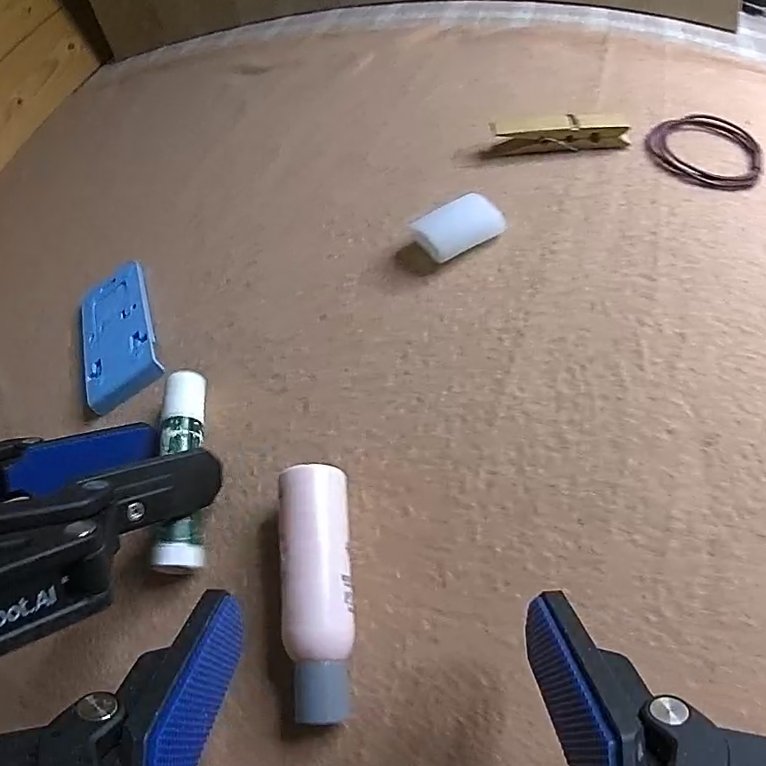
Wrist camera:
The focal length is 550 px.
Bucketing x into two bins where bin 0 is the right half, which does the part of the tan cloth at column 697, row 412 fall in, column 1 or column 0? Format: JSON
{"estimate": "column 0"}
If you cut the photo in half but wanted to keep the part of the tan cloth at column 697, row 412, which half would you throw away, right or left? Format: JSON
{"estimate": "left"}
